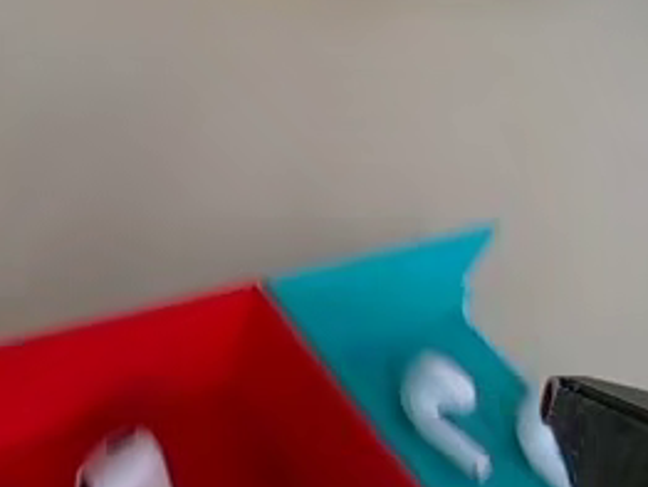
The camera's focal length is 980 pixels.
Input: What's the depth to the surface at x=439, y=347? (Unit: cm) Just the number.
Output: 26.8
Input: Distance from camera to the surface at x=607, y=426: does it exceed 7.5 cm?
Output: Yes
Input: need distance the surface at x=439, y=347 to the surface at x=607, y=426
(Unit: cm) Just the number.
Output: 17.1
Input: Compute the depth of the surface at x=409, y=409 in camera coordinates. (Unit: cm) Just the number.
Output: 24.5
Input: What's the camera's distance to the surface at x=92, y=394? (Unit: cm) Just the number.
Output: 21.3
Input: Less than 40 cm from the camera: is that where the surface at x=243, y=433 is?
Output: Yes
